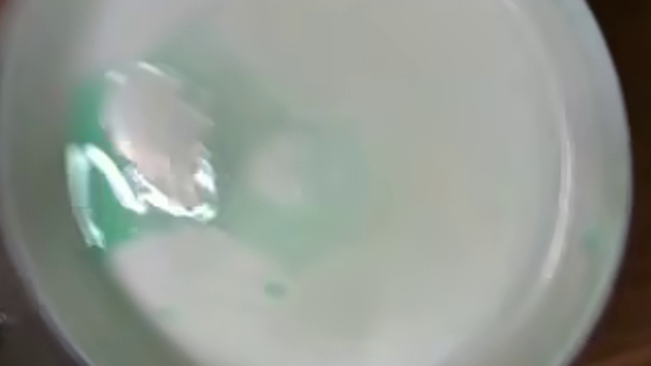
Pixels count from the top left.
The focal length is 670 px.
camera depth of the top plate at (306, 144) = 8 in
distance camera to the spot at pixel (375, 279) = 8 in
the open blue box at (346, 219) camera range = Not found
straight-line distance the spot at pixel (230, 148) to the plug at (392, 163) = Not in the image
